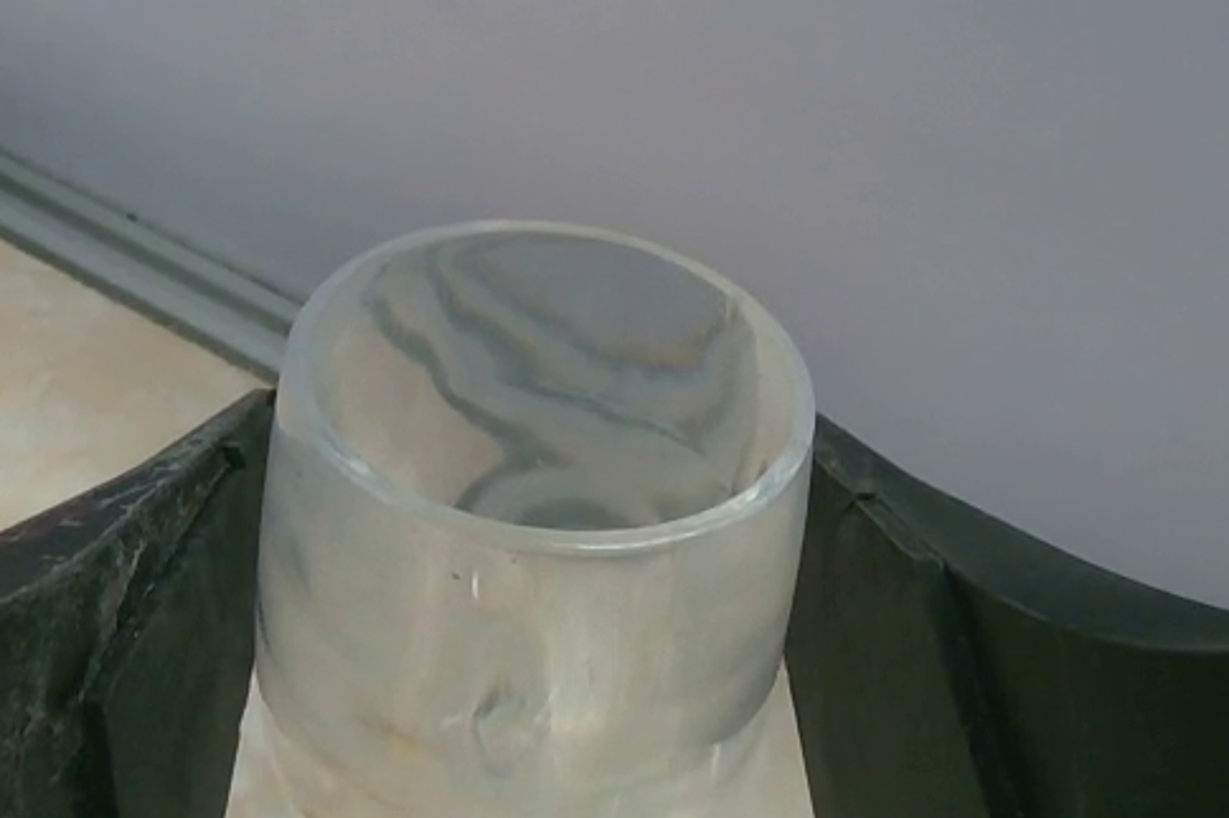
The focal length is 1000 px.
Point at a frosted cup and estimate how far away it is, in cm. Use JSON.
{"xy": [544, 435], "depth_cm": 15.7}
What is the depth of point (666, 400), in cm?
15.0
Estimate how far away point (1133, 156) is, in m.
0.223
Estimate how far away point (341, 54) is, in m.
0.330
